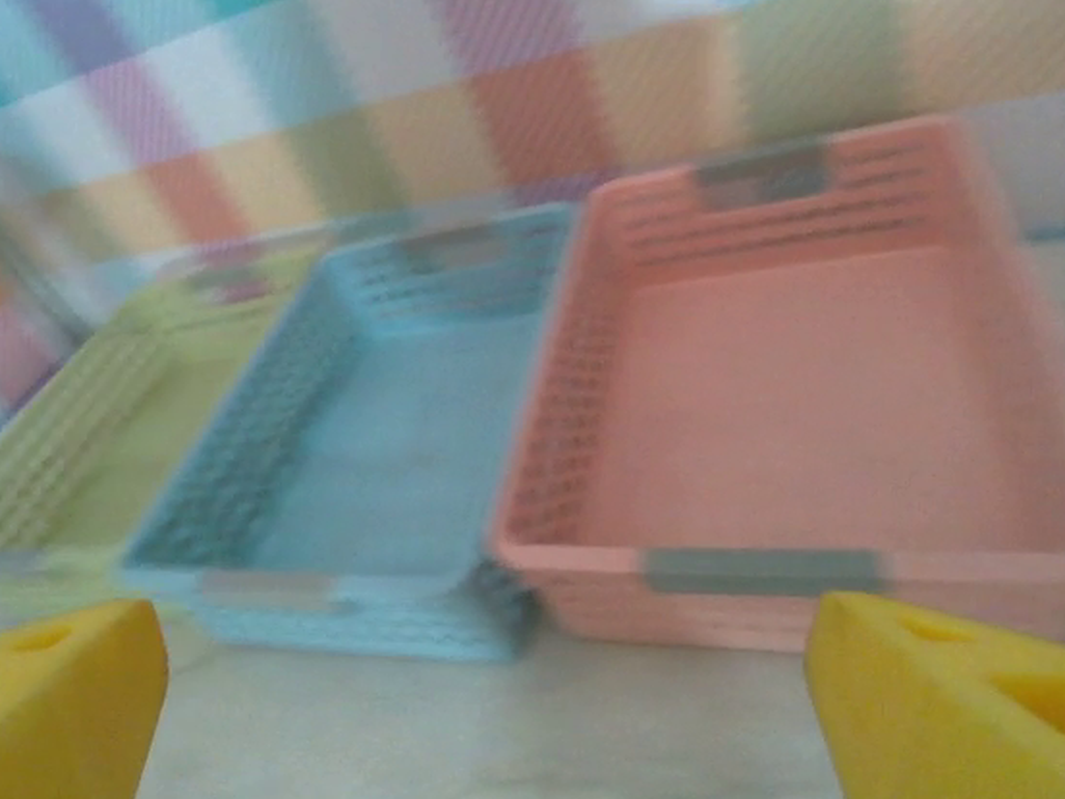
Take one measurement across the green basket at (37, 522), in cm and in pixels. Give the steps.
Physical size: about 28.8 cm
Edges: (0, 599), (187, 275)
Size in pixels = sqrt((187 - 0)^2 + (599 - 275)^2) = 374 px
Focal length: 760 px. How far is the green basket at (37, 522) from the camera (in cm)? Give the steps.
Distance from the camera = focal length * physical size / size in pixels = 760 * 28.8 / 374 = 58.5 cm
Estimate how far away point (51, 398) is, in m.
0.593
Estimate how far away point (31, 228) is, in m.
0.813
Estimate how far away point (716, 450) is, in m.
0.402
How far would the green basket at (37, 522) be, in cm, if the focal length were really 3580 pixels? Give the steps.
Distance from the camera = focal length * physical size / size in pixels = 3580 * 28.8 / 374 = 275.7 cm
